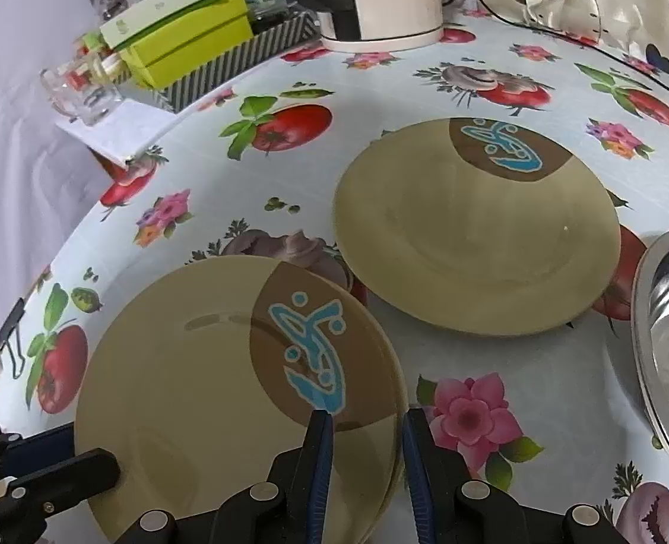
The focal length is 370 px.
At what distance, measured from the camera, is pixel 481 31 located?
1.187 ft

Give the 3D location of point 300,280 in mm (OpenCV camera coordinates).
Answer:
(-14, 3, 156)

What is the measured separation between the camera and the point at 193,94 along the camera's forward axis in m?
0.374

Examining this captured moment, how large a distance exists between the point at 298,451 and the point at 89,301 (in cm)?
22.4

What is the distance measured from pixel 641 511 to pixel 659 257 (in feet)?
0.356

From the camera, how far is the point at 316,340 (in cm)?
14.3

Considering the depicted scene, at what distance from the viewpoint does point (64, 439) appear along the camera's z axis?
127 mm

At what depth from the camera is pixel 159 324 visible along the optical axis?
0.164 m

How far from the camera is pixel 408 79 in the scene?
294 millimetres

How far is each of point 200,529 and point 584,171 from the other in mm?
233

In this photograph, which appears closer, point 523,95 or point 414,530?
point 414,530

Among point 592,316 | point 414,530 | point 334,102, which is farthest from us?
point 334,102

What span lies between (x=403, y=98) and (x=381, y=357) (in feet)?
0.751

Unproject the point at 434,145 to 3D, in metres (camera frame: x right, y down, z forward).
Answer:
(0.058, -0.078, 0.207)

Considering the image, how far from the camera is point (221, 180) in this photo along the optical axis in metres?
0.260

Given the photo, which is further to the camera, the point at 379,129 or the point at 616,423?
the point at 379,129

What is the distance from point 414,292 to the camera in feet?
0.501

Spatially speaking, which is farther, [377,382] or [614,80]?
[614,80]

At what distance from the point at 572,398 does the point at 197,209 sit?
0.828 ft

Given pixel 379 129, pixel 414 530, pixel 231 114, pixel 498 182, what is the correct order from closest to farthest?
pixel 414 530
pixel 498 182
pixel 379 129
pixel 231 114

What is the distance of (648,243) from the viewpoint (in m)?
0.154

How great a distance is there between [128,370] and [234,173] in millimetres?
162

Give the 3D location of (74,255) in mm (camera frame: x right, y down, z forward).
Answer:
(-236, -25, 271)
